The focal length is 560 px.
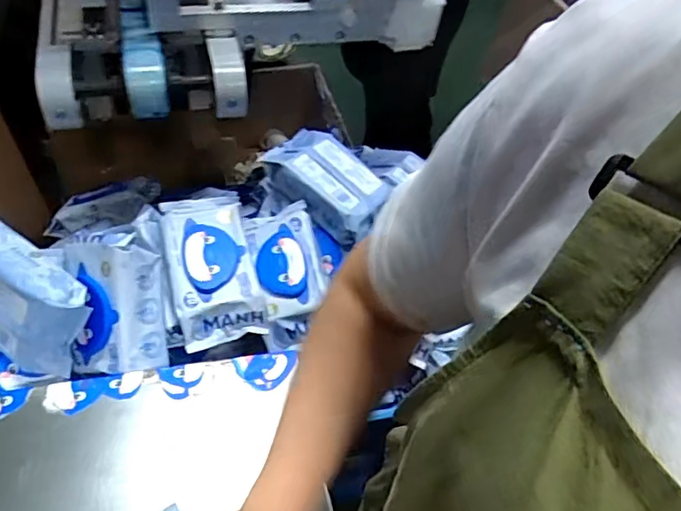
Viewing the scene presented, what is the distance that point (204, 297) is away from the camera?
685mm

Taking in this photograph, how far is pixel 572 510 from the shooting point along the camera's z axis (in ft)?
0.63

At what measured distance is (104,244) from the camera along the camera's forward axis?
65.4 centimetres

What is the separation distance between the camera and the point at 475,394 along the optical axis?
23.3 centimetres

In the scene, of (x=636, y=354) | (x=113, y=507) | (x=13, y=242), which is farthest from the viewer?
(x=13, y=242)

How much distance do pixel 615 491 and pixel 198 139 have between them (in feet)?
4.12

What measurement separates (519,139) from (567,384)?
0.10 meters

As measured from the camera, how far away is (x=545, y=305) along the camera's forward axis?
205 mm

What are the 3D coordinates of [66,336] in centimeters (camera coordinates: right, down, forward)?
(-32.0, 9.4, 62.9)

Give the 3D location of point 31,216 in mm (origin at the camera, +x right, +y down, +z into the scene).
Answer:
(-639, -80, 1119)

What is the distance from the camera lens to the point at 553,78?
8.81 inches

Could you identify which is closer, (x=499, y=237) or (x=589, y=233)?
(x=589, y=233)

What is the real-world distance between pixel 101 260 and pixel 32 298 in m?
0.09

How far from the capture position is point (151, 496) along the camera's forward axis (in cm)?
58.4

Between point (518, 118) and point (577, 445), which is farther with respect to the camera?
point (518, 118)

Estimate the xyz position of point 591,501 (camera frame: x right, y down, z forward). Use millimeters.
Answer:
(83, 82, 189)

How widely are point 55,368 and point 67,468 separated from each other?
0.14m

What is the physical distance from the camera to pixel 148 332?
0.67 m

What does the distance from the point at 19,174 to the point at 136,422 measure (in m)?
0.71

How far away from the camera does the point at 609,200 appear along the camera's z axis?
197mm

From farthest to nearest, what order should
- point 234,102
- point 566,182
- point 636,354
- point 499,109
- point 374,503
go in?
point 234,102, point 374,503, point 499,109, point 566,182, point 636,354

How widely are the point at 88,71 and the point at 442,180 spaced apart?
0.65 metres

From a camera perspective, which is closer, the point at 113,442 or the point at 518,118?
the point at 518,118
